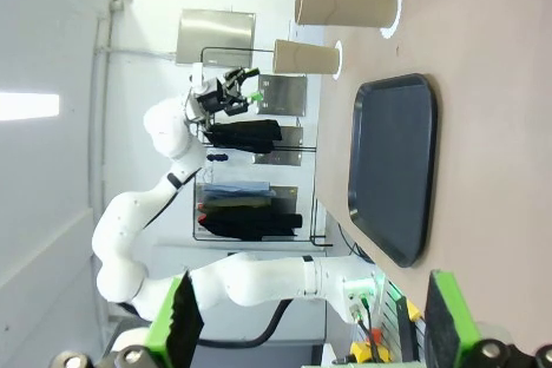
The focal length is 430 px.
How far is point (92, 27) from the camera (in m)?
3.632
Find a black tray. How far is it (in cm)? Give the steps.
Pixel: (391, 176)
Endpoints: (386, 253), (397, 78)
Apparent span = sqrt((397 - 386)**2 + (253 - 78)**2) = 175 px
Real span ~ 26.0 cm
Distance from the camera = focal length * real span / apparent span = 430 * 26.0 / 175 = 63.9 cm
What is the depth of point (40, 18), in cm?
262.1
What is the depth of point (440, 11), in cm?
50.4
